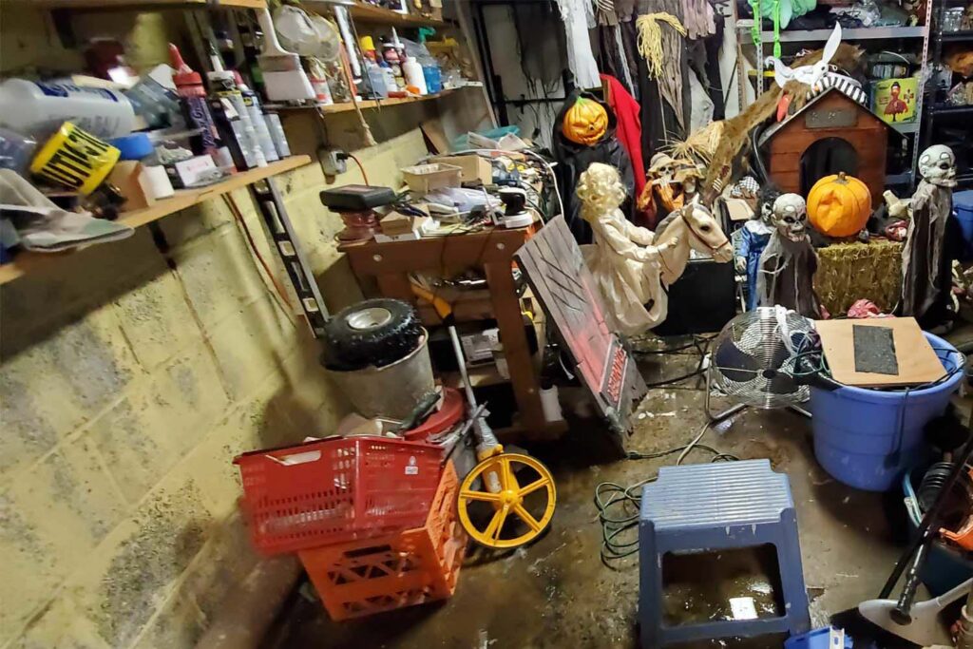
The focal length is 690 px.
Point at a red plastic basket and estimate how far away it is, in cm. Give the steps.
Location: (336, 491)
Edge pixels: (245, 505), (438, 476)
Size in the image = √((438 − 245)² + (505 − 476)²) = 195 px
Actual size ≈ 42.5 cm
Depth = focal length × actual size ÷ size in the image = 690 × 42.5 ÷ 195 = 150.4 cm
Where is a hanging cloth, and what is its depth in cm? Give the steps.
Location: (629, 130)
Edge pixels: (615, 78), (646, 224)
Size in the image = √((646 − 615)² + (224 − 78)²) = 149 px
Actual size ≈ 67.6 cm
Depth = focal length × actual size ÷ size in the image = 690 × 67.6 ÷ 149 = 313.0 cm
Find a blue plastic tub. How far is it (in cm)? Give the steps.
Location: (880, 427)
Edge pixels: (821, 465), (963, 364)
Size in the image = √((963 − 821)² + (465 − 364)²) = 174 px
Actual size ≈ 43.7 cm
Depth = focal length × actual size ÷ size in the image = 690 × 43.7 ÷ 174 = 173.3 cm
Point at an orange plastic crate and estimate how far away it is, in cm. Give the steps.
Location: (393, 563)
Edge pixels: (321, 599), (461, 528)
Size in the image = √((461 − 321)² + (599 − 528)²) = 157 px
Actual size ≈ 37.8 cm
Depth = focal length × actual size ÷ size in the image = 690 × 37.8 ÷ 157 = 166.1 cm
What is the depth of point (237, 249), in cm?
177.0
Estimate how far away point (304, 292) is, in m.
1.863
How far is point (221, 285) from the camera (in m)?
1.710
